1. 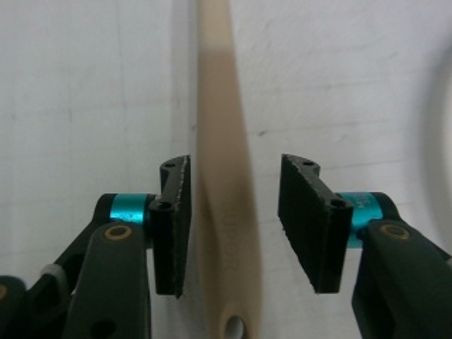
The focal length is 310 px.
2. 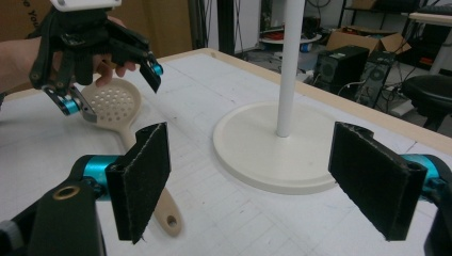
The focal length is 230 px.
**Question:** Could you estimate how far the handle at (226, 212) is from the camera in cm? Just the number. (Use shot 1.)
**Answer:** 9

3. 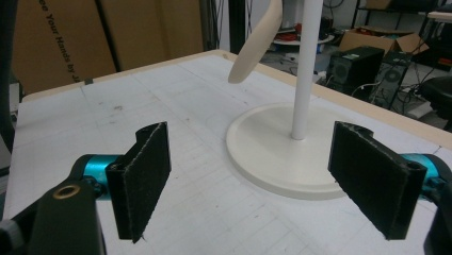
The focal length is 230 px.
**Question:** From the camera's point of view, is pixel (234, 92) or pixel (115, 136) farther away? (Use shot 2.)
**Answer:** pixel (234, 92)

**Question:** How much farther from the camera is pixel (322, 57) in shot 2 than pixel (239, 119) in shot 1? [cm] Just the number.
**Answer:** 158

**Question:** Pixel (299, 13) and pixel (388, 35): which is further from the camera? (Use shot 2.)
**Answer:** pixel (388, 35)

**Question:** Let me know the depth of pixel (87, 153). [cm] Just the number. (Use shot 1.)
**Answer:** 12

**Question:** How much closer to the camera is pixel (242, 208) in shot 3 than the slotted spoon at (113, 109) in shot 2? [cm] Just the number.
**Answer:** 16

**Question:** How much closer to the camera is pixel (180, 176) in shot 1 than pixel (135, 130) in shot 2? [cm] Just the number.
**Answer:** 30

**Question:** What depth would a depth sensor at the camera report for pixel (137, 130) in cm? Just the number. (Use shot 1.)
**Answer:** 13

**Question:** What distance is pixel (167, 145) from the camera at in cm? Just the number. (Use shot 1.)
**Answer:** 13

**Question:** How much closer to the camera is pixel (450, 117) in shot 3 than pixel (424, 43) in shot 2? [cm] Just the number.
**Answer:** 155

